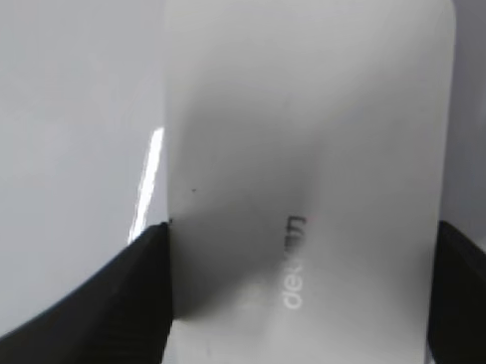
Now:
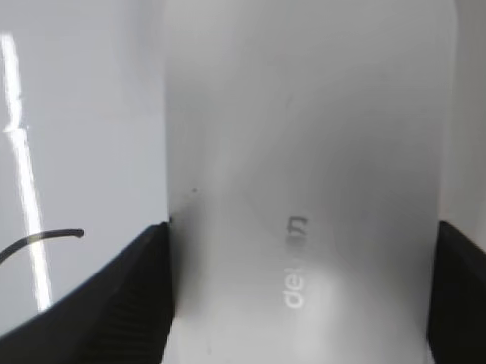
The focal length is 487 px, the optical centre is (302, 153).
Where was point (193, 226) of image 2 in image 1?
moved
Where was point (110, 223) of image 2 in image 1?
out of view
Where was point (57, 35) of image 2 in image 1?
out of view
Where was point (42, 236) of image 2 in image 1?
out of view
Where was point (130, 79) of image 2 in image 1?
out of view
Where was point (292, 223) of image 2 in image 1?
moved
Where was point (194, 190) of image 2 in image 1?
moved
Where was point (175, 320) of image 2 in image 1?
moved
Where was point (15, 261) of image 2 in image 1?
out of view
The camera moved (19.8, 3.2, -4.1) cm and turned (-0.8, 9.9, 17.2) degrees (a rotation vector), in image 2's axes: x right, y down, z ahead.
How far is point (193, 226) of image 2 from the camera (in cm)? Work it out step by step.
In image 1: it moved, so can't triangulate
Depth by eye ≈ 11.1 cm
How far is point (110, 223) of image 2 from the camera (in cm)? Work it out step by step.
In image 1: out of view, so can't triangulate
Depth by eye ≈ 18.7 cm
